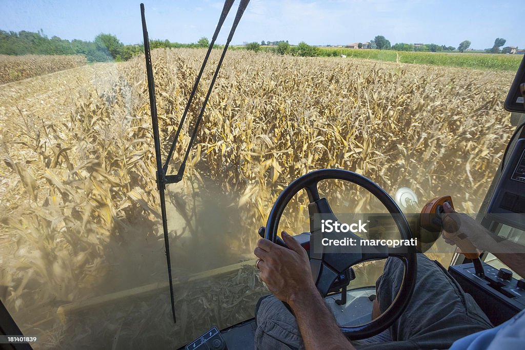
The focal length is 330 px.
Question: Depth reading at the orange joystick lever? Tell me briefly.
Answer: Looks like 0.847 m.

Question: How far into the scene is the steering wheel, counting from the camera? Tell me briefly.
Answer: Estimated at 0.716 m.

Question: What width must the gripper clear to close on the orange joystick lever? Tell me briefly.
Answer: The orange joystick lever: about 0.085 m.

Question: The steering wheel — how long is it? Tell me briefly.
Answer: It comes to about 0.367 m.

